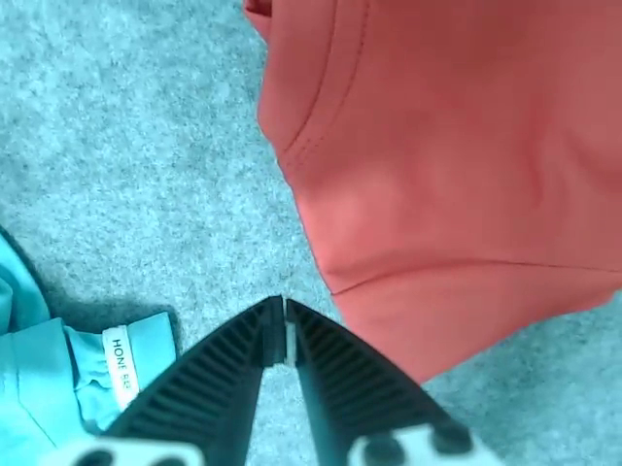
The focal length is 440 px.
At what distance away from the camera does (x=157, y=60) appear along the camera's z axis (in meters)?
0.159

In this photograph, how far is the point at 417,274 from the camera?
19.6 centimetres

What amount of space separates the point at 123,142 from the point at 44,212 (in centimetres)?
4.7

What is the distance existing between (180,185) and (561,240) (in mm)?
165

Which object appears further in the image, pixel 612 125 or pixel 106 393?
pixel 106 393

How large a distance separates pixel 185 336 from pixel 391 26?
0.525 feet

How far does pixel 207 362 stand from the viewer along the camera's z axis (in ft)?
0.328

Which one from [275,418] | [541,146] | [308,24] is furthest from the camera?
[275,418]

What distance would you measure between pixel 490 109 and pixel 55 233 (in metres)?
0.184

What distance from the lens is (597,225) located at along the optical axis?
191mm

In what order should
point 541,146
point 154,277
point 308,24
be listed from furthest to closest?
point 154,277 → point 541,146 → point 308,24

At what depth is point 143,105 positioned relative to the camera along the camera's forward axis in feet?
0.542

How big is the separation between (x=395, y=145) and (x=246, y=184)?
62 mm

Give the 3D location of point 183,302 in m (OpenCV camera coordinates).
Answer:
(-0.058, 0.032, 0.202)

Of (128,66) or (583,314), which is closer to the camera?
(128,66)

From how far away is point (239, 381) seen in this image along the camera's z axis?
3.77 inches

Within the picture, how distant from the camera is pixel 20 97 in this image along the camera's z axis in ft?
0.538

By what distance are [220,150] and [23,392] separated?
127mm

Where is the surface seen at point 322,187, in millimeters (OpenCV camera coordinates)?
(5, -19, 177)

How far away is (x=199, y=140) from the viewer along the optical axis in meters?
0.171

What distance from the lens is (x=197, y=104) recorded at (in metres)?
0.166

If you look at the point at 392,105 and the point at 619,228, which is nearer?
the point at 392,105

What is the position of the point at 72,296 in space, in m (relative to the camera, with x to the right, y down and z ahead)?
(-0.108, 0.028, 0.200)
